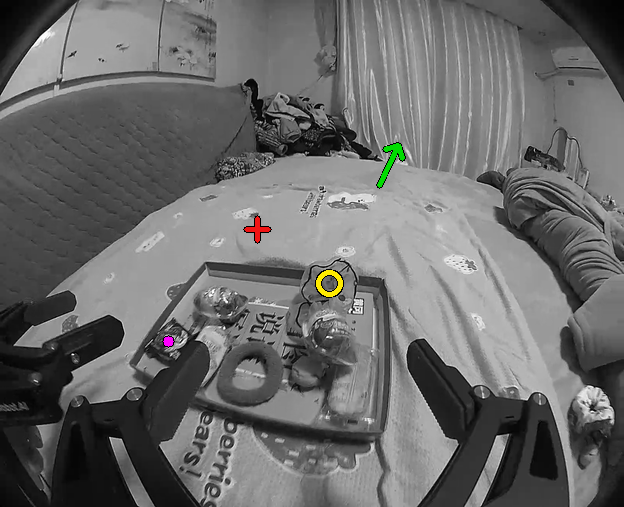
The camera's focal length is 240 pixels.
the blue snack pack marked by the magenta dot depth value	26 cm
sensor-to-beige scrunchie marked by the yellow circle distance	31 cm
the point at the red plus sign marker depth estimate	54 cm
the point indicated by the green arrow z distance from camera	202 cm
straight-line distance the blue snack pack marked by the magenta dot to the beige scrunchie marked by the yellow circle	23 cm
